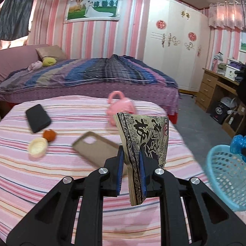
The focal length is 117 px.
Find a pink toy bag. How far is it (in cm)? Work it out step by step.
Location: (120, 108)
Endpoints: (106, 112), (129, 99)
Size in pixels = sqrt((129 - 106)^2 + (112 - 99)^2) = 26 px
Actual size ≈ 7.7 cm
Distance = focal length * actual size / size in pixels = 117 * 7.7 / 26 = 34.6 cm
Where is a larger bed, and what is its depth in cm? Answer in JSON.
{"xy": [93, 79], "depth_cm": 82.6}
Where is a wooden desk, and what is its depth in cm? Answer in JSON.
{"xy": [216, 85], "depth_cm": 149.9}
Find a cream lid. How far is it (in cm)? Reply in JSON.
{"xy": [38, 147], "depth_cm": 22.5}
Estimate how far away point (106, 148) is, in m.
0.271
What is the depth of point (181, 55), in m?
2.042
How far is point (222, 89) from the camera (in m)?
1.528
